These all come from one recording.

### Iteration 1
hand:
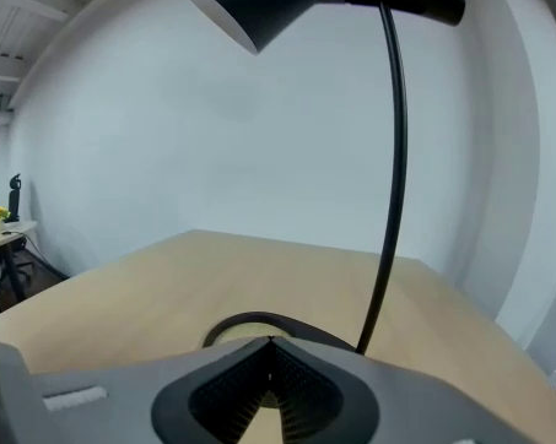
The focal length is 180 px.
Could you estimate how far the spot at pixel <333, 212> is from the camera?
Around 60 centimeters.
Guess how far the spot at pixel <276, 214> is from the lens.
Around 64 centimeters.
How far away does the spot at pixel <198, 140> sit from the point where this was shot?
Around 64 centimeters.
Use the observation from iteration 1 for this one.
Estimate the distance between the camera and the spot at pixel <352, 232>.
Around 60 centimeters.

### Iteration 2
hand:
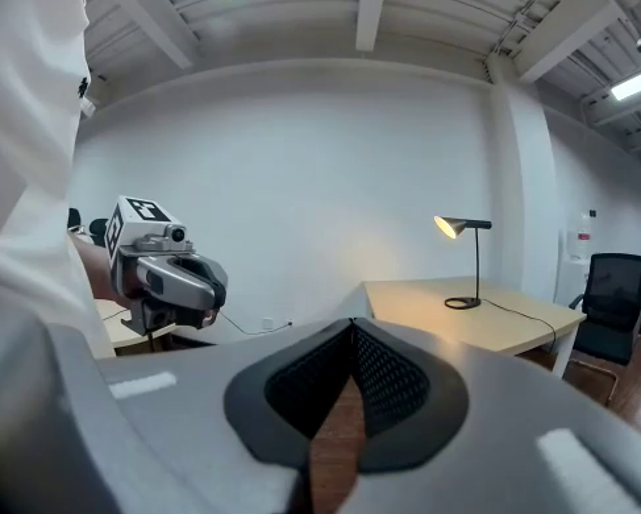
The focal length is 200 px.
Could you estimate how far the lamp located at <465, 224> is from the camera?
Around 78 centimeters.
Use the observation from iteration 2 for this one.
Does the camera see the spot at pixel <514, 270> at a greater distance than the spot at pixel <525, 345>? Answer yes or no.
Yes.
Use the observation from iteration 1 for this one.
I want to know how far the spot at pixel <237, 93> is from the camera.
Around 59 centimeters.
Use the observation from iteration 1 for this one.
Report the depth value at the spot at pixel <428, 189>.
Around 52 centimeters.
